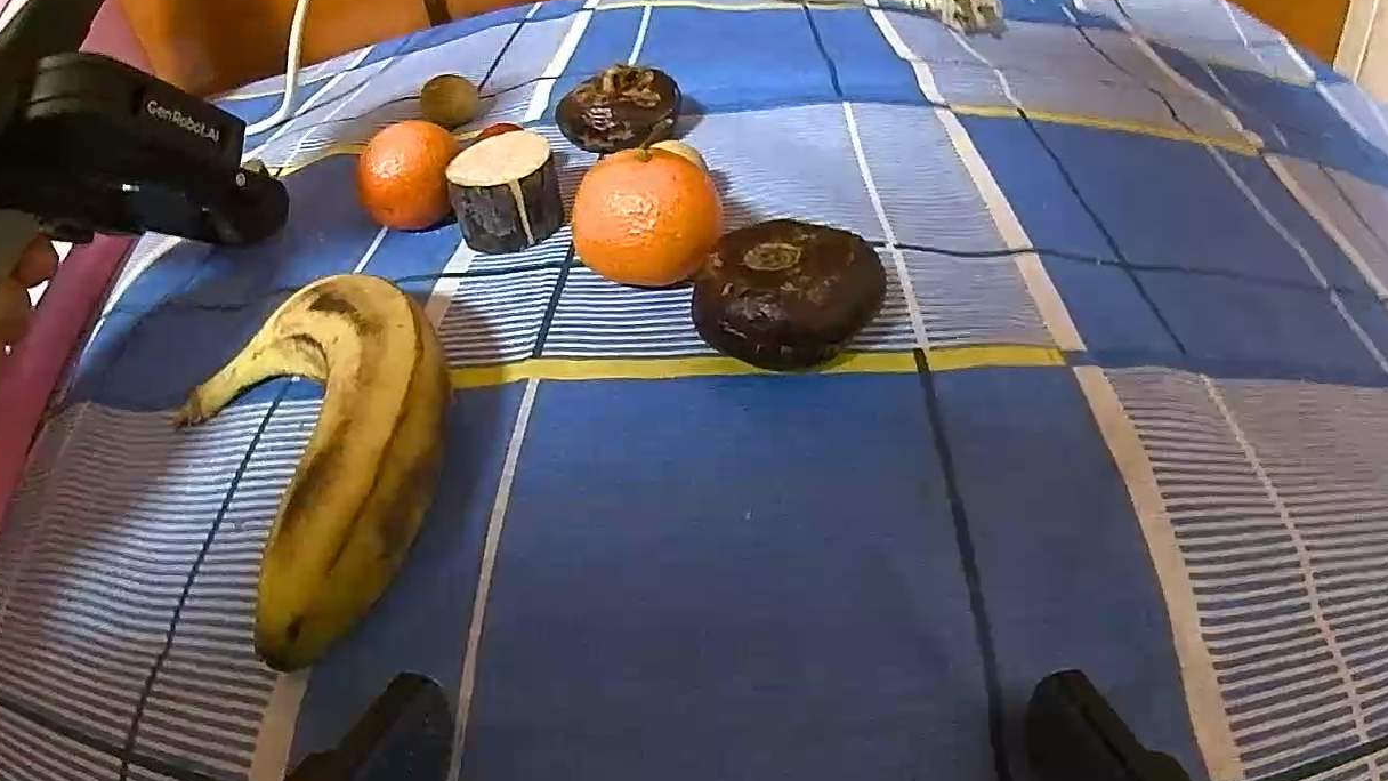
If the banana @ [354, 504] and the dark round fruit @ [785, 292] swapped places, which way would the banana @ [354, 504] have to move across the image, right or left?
right
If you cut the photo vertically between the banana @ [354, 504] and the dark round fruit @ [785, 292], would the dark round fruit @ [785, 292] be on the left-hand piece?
no
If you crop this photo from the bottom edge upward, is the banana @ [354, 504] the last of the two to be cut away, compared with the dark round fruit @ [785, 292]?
no
